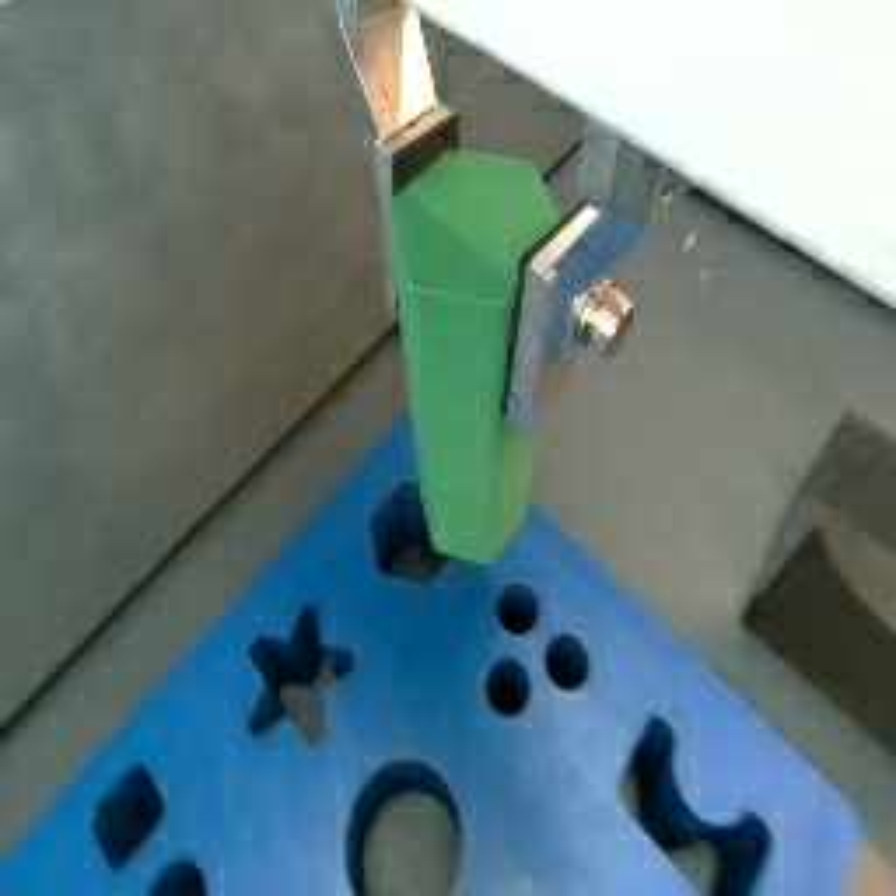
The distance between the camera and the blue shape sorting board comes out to 21.3 centimeters.
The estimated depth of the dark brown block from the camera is 23.7 centimeters.
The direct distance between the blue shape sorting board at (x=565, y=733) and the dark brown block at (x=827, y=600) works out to 12.7 centimeters.
